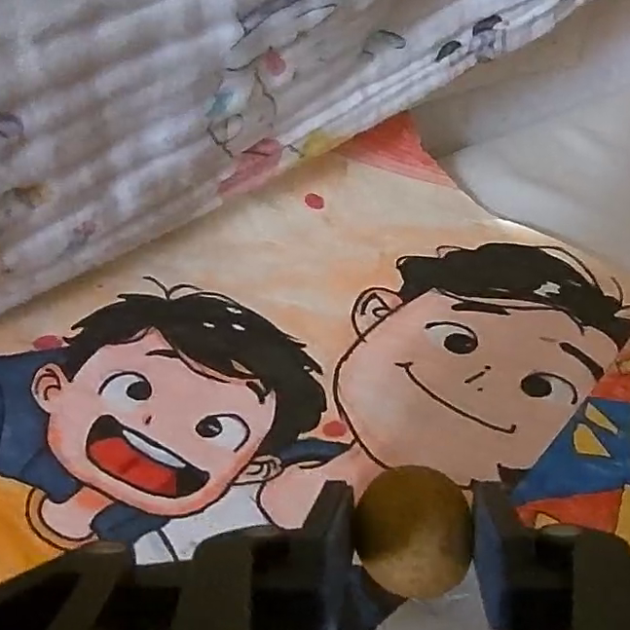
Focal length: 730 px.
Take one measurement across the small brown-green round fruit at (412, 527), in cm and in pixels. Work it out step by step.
True size ≈ 2.8 cm
Opposite edges: (412, 465), (412, 599)
Size in the image = 599 − 465 = 134 px
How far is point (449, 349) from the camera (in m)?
0.221
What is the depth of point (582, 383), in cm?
21.7
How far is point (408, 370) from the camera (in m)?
0.212
